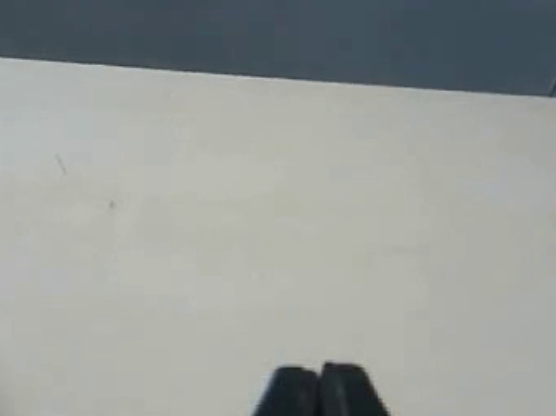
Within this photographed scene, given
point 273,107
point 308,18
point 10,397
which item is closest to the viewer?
point 10,397

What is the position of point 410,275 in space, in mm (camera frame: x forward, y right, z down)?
(499, 84, 43)

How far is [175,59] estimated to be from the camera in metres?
0.910

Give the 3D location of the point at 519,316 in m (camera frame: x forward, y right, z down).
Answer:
(0.478, 0.147, 0.066)

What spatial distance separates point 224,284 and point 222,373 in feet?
0.217

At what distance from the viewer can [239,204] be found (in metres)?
0.540

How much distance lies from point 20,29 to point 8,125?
32.8 centimetres

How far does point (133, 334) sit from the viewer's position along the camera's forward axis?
17.65 inches

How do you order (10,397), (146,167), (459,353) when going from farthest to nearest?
(146,167)
(459,353)
(10,397)

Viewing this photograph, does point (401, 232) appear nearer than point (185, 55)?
Yes

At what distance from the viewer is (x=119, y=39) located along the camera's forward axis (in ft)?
2.920

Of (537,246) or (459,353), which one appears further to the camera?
(537,246)

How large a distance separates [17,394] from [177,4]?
0.549 meters

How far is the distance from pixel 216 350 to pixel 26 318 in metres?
0.106

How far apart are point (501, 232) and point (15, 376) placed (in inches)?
12.49

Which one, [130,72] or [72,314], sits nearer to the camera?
[72,314]

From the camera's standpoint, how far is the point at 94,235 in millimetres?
507

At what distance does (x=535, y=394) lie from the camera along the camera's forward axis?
1.426 ft

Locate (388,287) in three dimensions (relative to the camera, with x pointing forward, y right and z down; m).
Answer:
(0.490, 0.068, 0.049)

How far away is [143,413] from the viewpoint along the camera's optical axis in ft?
1.343

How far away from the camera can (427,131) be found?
0.622 meters

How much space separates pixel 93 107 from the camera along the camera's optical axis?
61.4 centimetres

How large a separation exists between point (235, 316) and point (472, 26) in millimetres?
586
